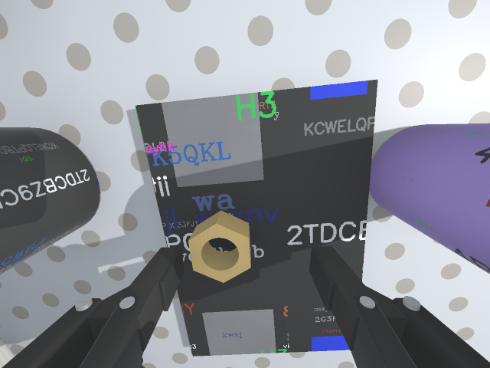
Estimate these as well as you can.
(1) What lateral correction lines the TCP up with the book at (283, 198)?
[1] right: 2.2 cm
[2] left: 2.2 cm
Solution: 1
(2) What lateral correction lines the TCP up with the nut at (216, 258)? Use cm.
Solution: left: 1.8 cm
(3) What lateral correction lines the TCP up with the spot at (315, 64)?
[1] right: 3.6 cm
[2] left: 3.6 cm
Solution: 1
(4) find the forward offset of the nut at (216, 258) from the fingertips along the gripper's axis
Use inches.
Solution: 0.4 in
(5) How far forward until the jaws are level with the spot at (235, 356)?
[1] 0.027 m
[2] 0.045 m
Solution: 1
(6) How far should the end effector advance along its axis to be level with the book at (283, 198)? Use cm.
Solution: 1.8 cm
